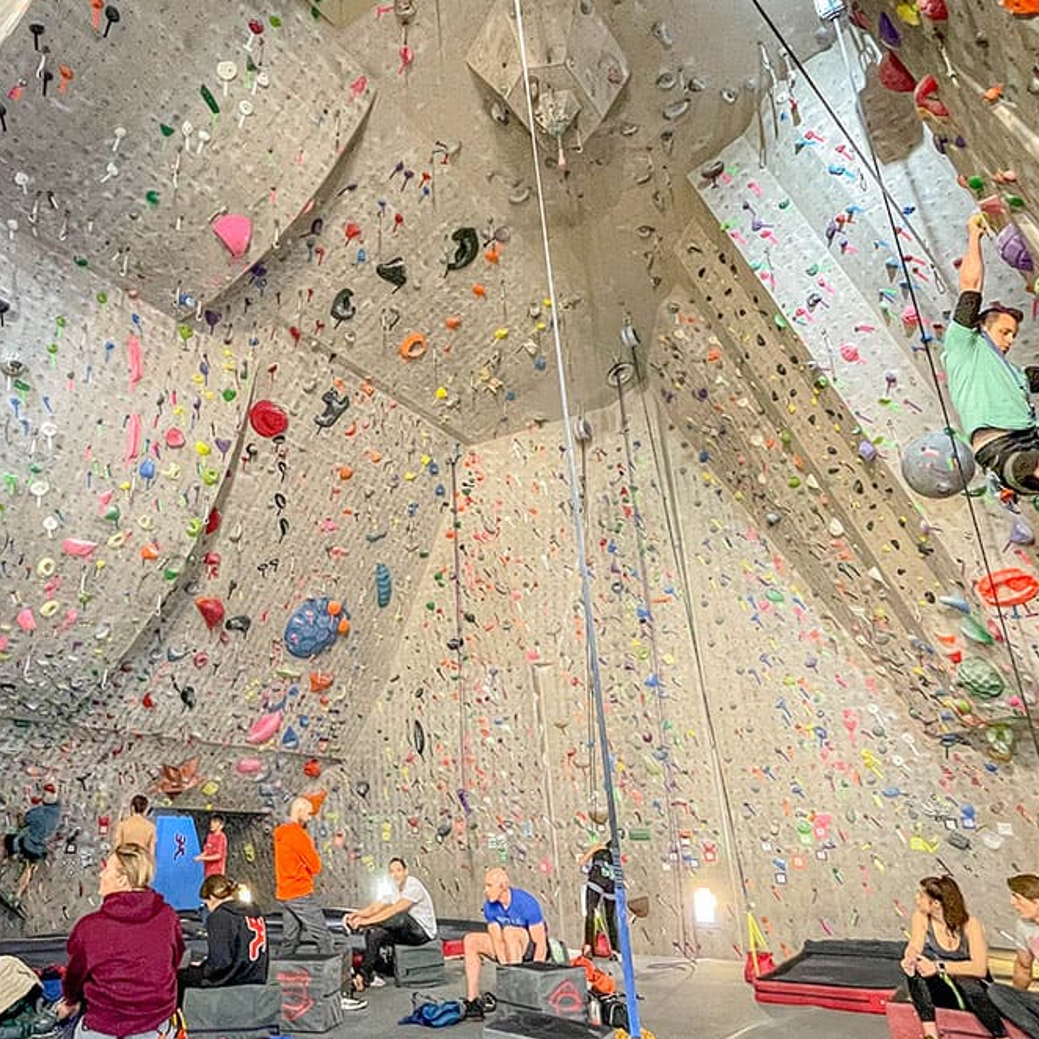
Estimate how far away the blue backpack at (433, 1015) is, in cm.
374.8
